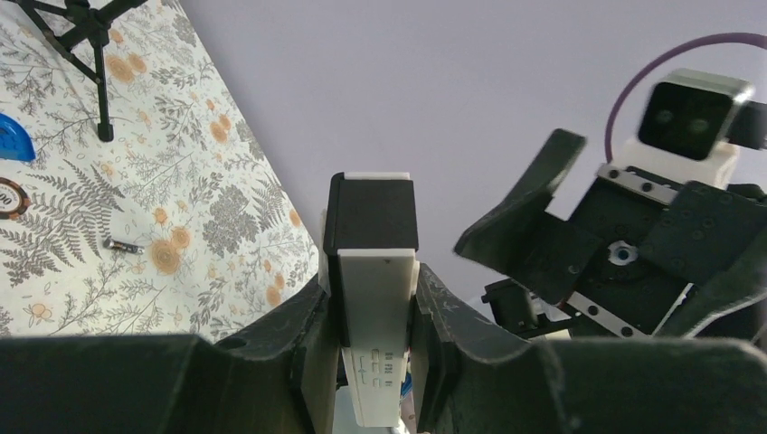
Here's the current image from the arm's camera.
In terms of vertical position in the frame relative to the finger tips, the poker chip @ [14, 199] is further up.
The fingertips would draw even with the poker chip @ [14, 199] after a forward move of 15.8 cm.
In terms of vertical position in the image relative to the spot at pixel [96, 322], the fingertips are further up.
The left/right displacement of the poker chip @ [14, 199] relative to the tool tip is 33.4 cm to the left.
